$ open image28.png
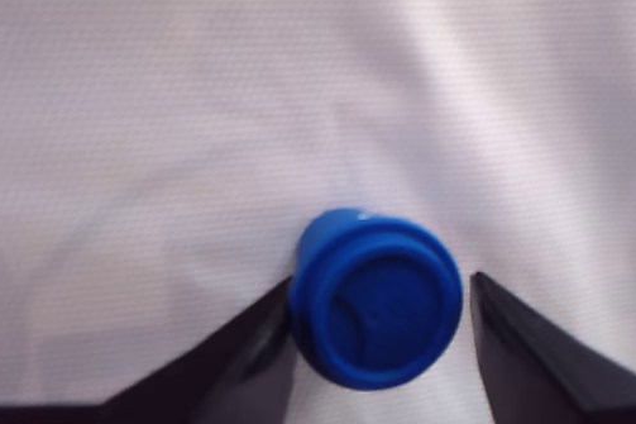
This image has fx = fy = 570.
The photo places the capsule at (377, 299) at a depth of 11 cm.
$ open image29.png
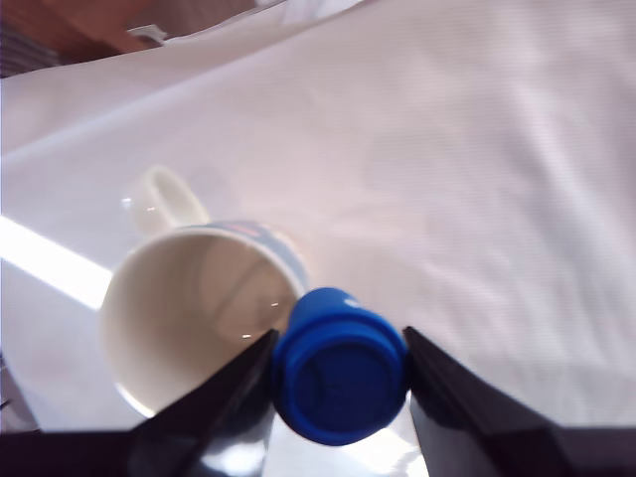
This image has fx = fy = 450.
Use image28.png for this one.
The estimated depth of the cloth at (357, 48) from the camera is 15 cm.
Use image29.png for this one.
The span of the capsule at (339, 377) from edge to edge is 3 cm.
